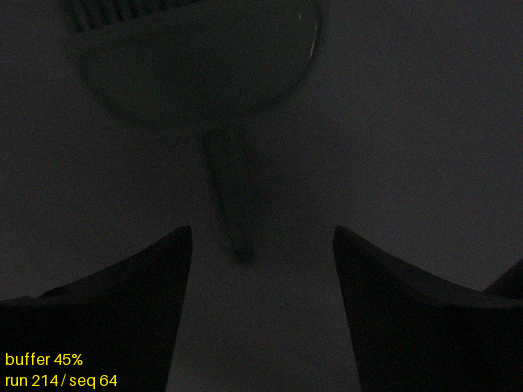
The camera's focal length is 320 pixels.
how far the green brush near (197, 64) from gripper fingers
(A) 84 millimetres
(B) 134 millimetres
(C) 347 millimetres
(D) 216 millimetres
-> A
